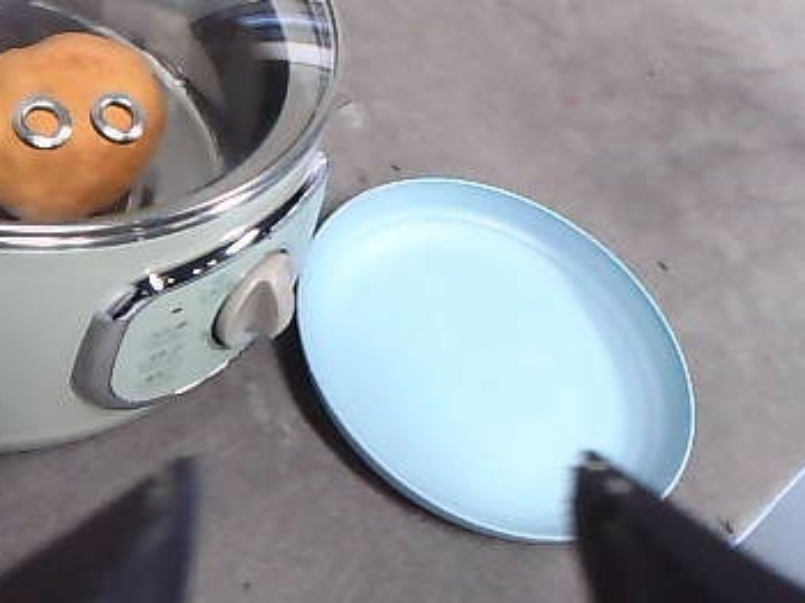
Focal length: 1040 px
The forward distance from the fingertips along the gripper's axis to the orange-brown potato near (56, 132) is 23.9 centimetres.
To be in line with the orange-brown potato near (56, 132), the fingertips should slide 11.4 centimetres to the left.
